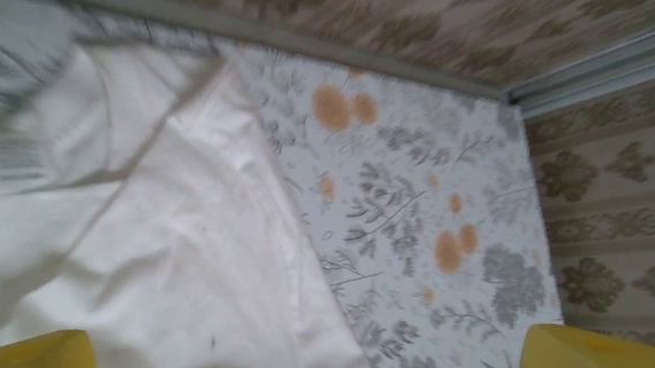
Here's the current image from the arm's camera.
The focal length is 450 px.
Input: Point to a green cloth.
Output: I'd need a view that shows the green cloth, and this one doesn't.
